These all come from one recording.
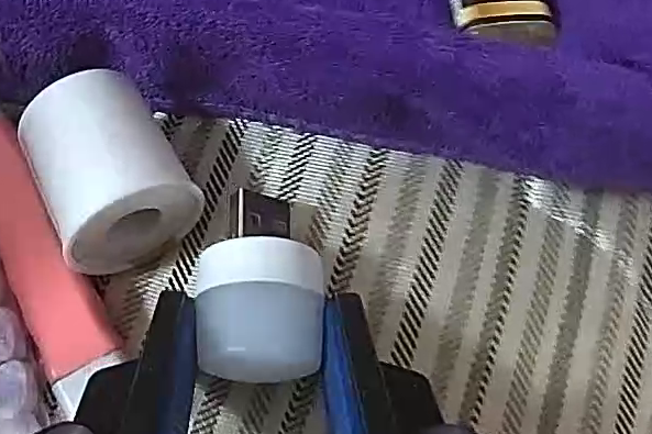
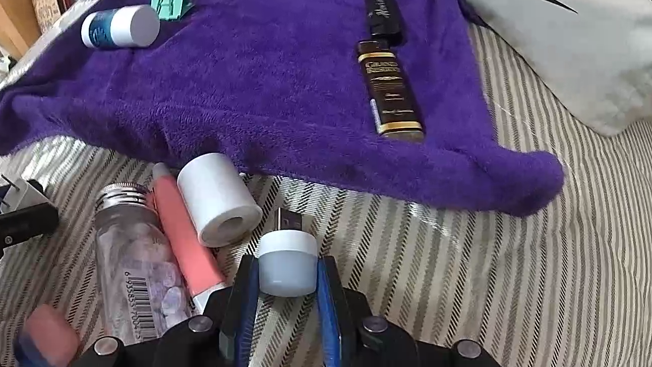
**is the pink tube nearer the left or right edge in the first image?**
Left.

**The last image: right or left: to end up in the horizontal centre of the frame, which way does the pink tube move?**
Right.

